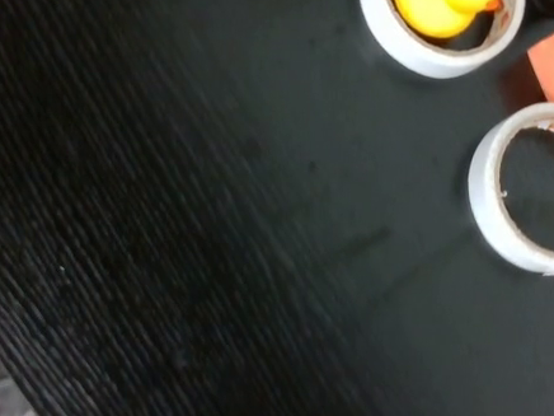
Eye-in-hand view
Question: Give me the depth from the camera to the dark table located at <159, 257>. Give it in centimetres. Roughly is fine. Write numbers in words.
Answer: Thirty-eight centimetres

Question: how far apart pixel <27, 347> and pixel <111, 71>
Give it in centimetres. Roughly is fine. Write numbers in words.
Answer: Fourteen centimetres

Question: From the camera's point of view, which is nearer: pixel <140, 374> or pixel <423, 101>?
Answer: Pixel <140, 374>

